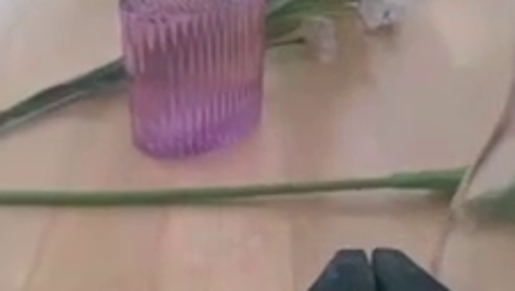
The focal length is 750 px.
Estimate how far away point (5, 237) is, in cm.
27.5
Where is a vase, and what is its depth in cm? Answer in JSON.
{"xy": [193, 10], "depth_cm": 28.8}
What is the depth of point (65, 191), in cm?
29.8
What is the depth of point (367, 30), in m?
0.420
